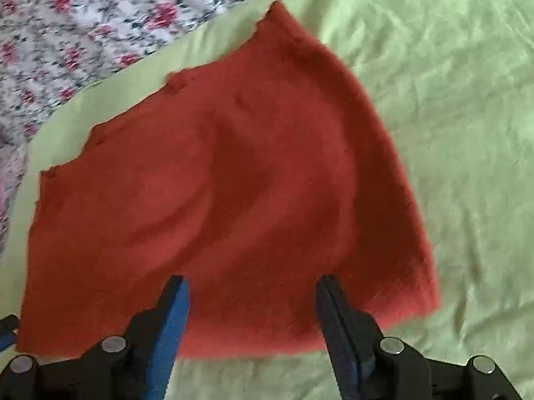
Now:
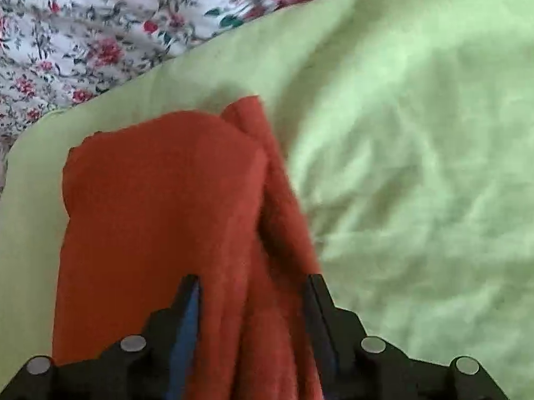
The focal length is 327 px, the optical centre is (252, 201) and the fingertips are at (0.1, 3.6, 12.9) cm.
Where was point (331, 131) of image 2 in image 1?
[339, 21]
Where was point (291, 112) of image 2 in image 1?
[313, 18]
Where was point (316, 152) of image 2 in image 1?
[332, 32]
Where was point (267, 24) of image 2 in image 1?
out of view
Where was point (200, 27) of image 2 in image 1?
out of view
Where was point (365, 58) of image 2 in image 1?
out of view
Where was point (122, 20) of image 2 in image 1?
out of view
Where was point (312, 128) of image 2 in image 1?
[328, 22]
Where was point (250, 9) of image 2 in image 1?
out of view
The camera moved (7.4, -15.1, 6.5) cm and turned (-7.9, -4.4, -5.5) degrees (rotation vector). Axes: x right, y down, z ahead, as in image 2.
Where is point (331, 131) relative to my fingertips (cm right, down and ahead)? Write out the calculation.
Match in image 1: (339, 21)
Lens distortion: too large to triangulate
Estimated depth ≈ 15.7 cm
Right of the camera ≈ 4.0 cm
Down from the camera ≈ -3.5 cm
Offset = (right, down, depth) - fingertips = (4.0, -3.5, 15.7) - (0.1, 3.6, 12.9) = (3.9, -7.1, 2.8) cm
Between the fingers? no
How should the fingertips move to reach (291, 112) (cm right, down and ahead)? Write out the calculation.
Match in image 1: (313, 18)
Lens distortion: too large to triangulate
Estimated depth ≈ 17.2 cm
Right of the camera ≈ 2.2 cm
Down from the camera ≈ -4.8 cm
Offset = (right, down, depth) - fingertips = (2.2, -4.8, 17.2) - (0.1, 3.6, 12.9) = (2.1, -8.4, 4.3) cm
Between the fingers? no
